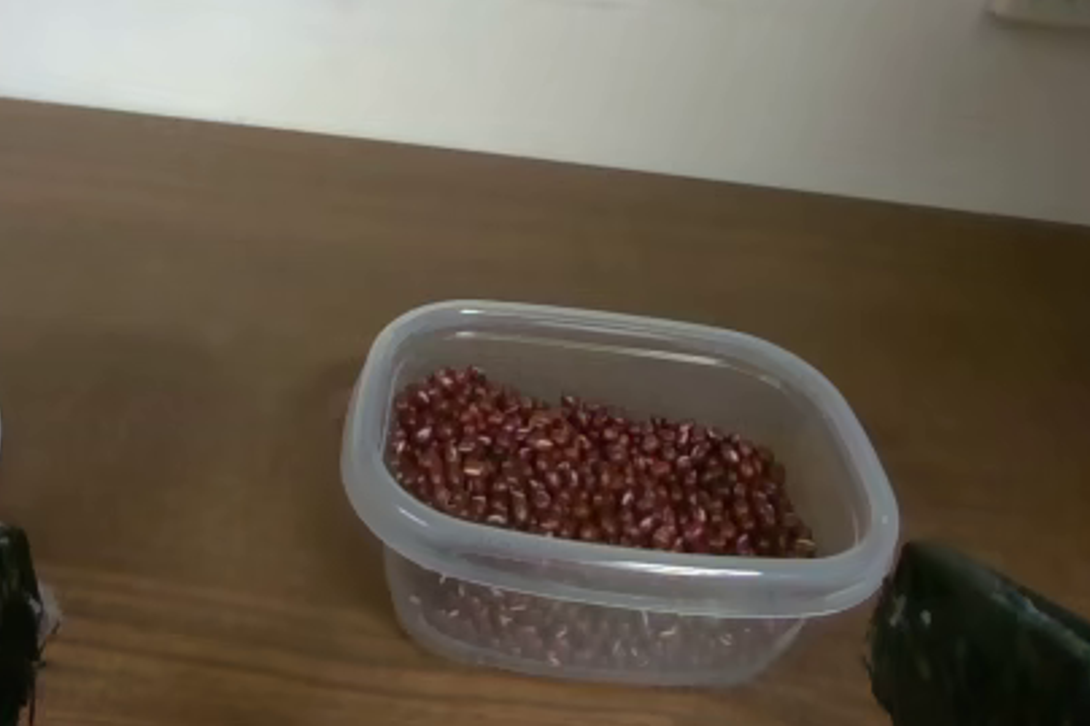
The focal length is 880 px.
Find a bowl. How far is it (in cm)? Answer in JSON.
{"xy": [522, 603], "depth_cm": 24.2}
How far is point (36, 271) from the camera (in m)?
0.434
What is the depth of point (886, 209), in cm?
62.4
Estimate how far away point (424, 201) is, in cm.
55.3
